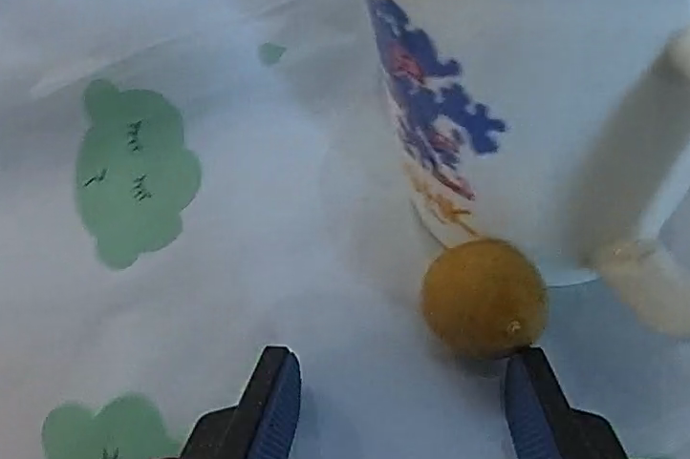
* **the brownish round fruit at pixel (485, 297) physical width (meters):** 0.026
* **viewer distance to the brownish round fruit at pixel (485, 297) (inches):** 4.6
